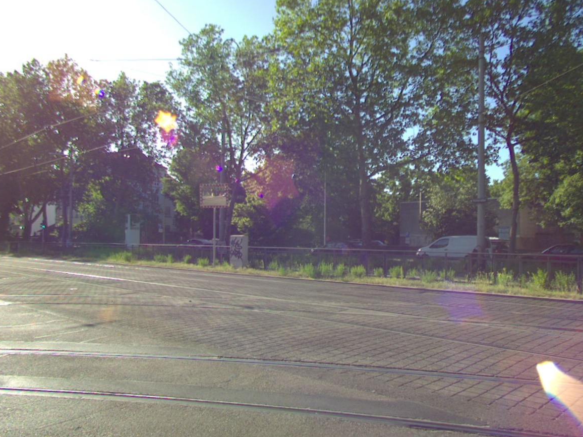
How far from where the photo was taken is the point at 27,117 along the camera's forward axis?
50.6 m

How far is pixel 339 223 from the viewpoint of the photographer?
184 ft

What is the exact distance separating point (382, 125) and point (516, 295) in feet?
72.8

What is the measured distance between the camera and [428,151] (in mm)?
30098

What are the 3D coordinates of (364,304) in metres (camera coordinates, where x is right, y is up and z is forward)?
(1.60, -1.81, 10.91)

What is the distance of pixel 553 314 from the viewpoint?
9244 mm

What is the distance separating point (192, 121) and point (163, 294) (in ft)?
88.2

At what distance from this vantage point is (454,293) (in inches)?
493

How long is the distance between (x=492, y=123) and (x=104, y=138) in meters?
37.2

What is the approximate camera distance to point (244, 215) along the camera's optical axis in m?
58.9

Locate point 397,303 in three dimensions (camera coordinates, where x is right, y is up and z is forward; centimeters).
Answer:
(237, -184, 1118)

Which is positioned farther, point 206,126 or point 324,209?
point 324,209

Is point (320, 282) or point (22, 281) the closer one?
point (320, 282)

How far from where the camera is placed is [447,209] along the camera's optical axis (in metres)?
44.3

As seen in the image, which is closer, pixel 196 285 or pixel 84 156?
pixel 196 285

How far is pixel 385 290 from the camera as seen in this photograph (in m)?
13.8

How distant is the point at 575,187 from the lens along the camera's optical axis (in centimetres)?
3108

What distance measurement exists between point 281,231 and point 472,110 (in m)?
13.1

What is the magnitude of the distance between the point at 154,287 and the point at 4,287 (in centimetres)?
434

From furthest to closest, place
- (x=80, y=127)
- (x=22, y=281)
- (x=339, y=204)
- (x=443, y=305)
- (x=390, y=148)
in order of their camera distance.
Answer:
(x=339, y=204) > (x=80, y=127) > (x=390, y=148) > (x=22, y=281) > (x=443, y=305)

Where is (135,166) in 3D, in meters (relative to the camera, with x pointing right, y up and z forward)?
(-16.19, 5.30, 52.77)

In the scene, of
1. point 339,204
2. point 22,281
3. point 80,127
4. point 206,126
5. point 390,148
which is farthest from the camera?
point 339,204

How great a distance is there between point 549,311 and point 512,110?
55.2ft
